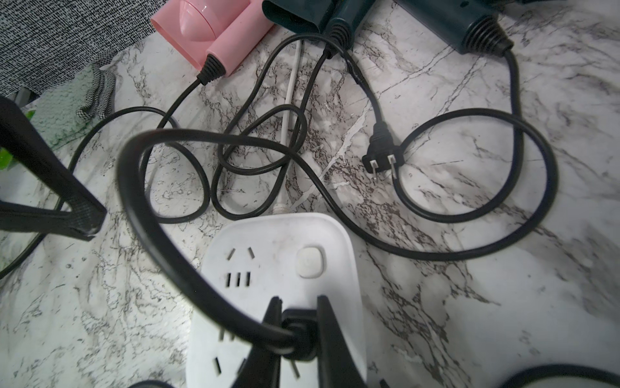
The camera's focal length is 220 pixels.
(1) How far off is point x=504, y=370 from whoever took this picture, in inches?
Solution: roughly 4.2 in
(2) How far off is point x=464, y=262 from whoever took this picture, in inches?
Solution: roughly 5.0 in
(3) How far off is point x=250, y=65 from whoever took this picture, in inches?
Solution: roughly 9.8 in
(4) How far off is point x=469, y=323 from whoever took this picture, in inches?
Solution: roughly 4.6 in
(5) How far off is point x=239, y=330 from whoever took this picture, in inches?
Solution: roughly 2.4 in
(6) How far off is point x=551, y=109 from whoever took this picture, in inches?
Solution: roughly 5.8 in
